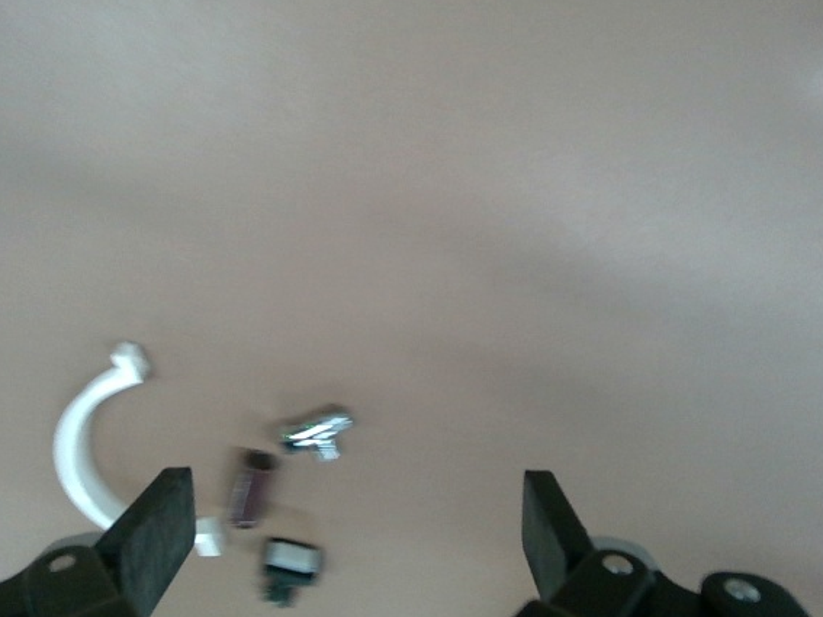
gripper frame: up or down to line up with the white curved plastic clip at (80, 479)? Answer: Shift down.
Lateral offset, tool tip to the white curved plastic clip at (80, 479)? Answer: About 25.3 centimeters to the left.
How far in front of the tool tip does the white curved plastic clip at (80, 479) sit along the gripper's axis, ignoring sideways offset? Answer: 29.3 centimeters forward.
